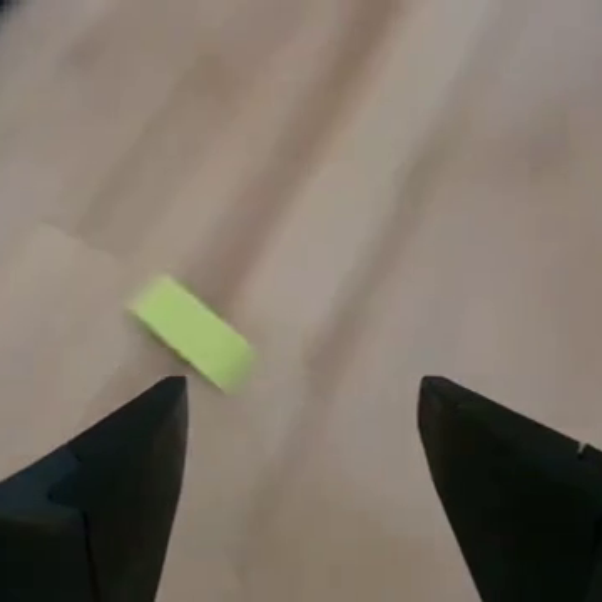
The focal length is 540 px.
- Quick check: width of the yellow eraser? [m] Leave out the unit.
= 0.019
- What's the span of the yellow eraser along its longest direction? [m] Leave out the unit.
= 0.050
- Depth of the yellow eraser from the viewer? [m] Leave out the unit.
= 0.207
